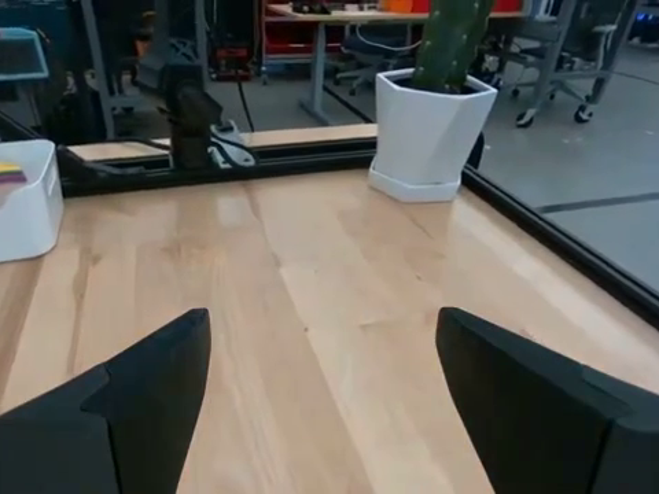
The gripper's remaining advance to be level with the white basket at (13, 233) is 308 mm.
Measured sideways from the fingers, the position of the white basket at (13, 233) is 270 mm left.
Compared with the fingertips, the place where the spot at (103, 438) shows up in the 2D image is lower.
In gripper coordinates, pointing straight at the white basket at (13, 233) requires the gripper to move down.
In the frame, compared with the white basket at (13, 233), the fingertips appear lower.
